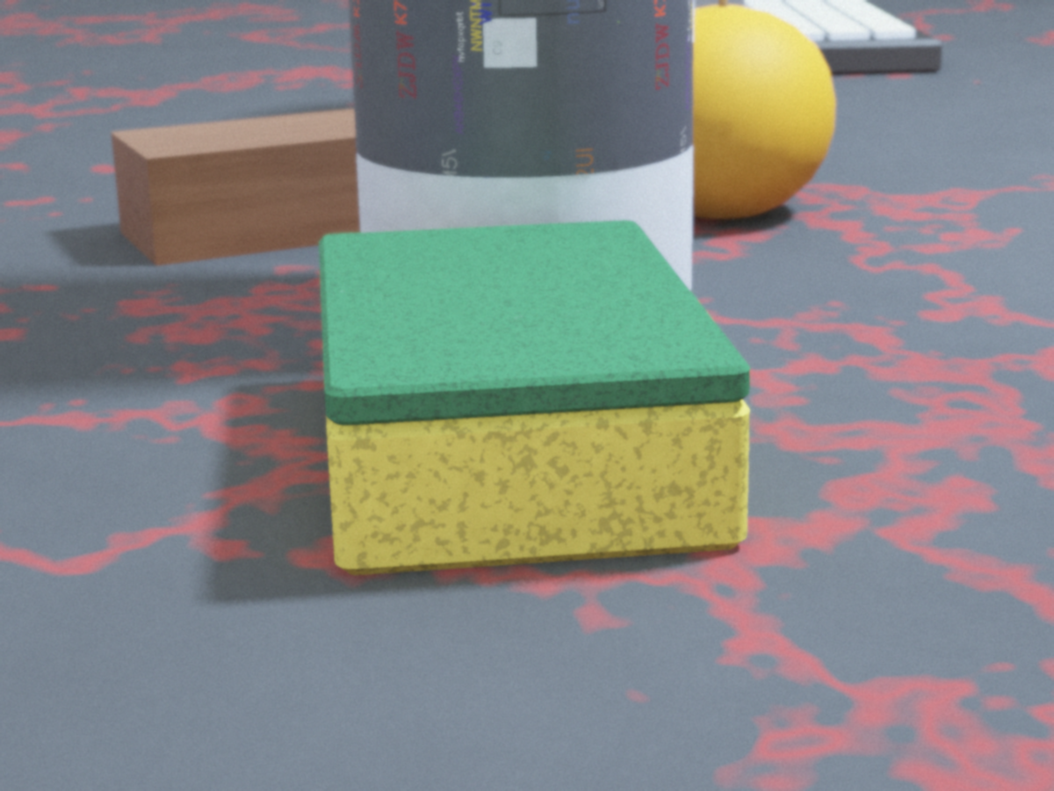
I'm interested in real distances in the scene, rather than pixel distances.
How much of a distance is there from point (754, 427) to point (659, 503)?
65 millimetres

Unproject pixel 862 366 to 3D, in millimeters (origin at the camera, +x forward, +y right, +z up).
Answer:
(373, 70, 6)

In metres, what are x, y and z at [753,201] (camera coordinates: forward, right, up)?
(0.483, 0.061, 0.053)

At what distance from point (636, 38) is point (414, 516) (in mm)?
136

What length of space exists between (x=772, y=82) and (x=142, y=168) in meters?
0.166

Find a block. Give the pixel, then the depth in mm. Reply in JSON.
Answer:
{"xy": [237, 185], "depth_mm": 467}

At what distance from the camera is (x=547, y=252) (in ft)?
1.126

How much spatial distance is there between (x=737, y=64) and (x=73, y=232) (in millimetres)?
191

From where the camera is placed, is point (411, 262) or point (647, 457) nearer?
point (647, 457)

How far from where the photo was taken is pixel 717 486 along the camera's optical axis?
279 millimetres

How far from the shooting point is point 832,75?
73.8cm

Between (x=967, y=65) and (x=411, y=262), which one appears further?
(x=967, y=65)

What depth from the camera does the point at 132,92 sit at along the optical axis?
0.735m

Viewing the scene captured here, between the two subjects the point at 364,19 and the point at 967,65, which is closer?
the point at 364,19

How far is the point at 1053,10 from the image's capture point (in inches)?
36.45

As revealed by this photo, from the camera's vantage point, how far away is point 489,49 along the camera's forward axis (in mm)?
359

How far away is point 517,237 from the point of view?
1.165 feet

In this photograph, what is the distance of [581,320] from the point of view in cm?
29.9
